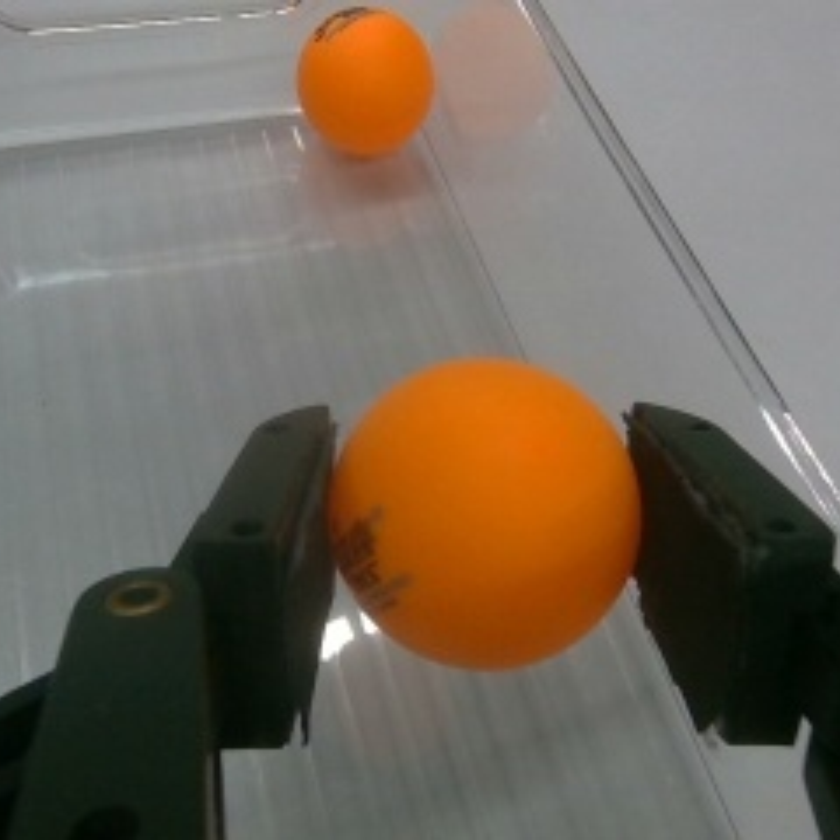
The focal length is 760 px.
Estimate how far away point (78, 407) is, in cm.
19.1
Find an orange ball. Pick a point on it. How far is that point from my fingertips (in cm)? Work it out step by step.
Where the fingertips would meet: pixel (471, 471), depth ≈ 11.4 cm
Orange ball: pixel (484, 519), depth ≈ 8.0 cm
Forward = object depth − fingertip depth = 8.0 − 11.4 = -3.4 cm
Right of the fingertips ≈ -0.1 cm
Down from the fingertips ≈ 0.3 cm
Distance = √(forward² + right² + down²) = √((-3.4)² + (-0.1)² + 0.3²) = 3.4 cm
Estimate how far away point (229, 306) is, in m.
0.21
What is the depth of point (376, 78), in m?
0.21
